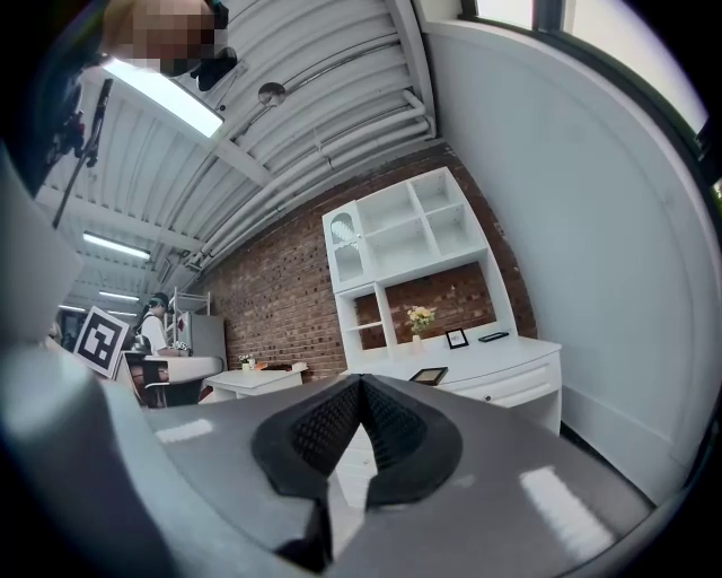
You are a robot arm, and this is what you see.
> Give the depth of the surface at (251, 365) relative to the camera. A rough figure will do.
Approximately 165 cm.
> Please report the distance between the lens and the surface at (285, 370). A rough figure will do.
About 136 cm.
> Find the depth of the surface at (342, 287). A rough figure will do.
The surface at (342, 287) sits about 110 cm away.
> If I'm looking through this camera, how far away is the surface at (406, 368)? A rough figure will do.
I'd estimate 76 cm.
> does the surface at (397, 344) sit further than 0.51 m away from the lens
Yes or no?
Yes.
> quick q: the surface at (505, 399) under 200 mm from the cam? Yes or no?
No.
